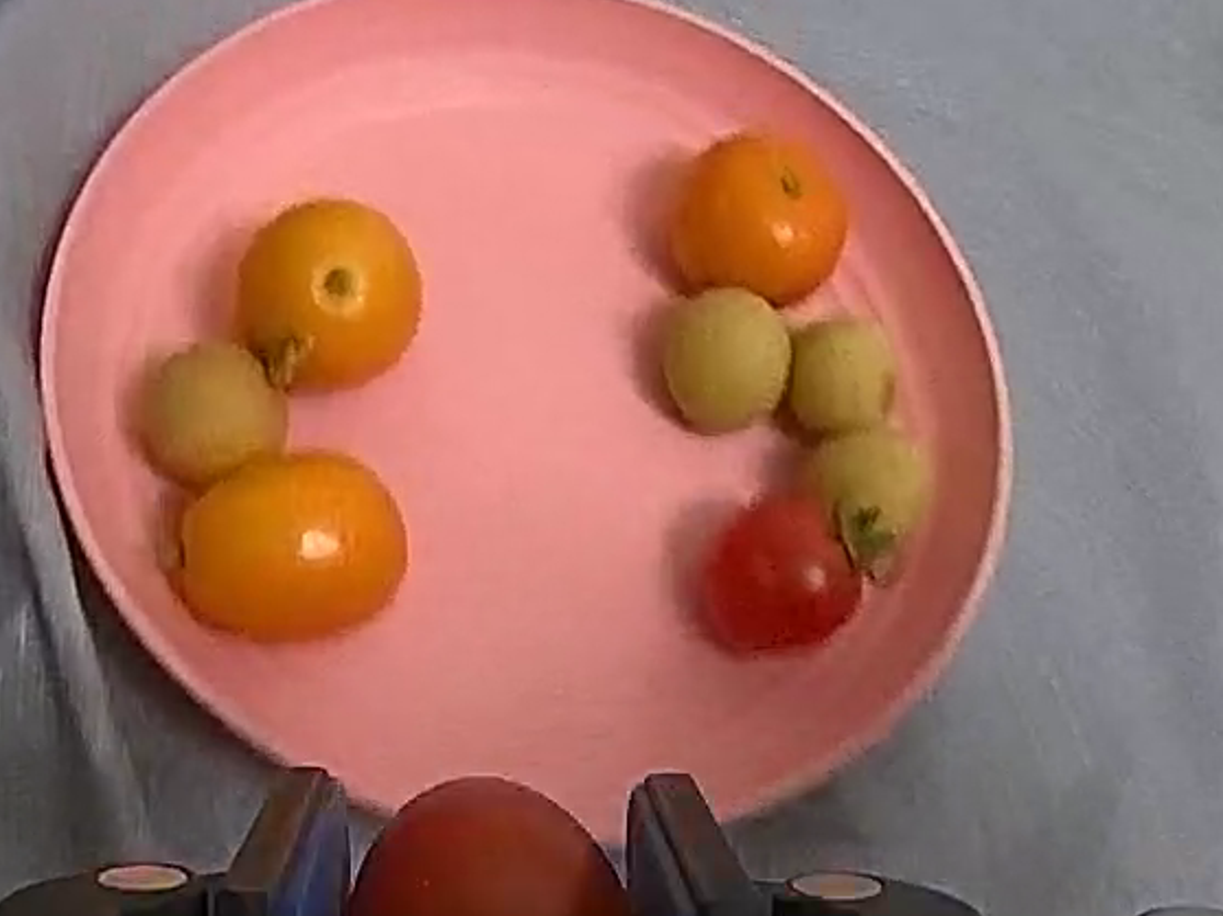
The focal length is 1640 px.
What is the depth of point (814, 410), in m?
0.341
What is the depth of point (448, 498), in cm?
33.1
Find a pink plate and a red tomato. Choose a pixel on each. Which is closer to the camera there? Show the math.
Pink plate: pixel (520, 121), depth ≈ 37.2 cm
Red tomato: pixel (776, 588), depth ≈ 31.6 cm
Comparison: 31.6 < 37.2
Closer to the camera: red tomato
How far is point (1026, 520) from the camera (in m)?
0.360
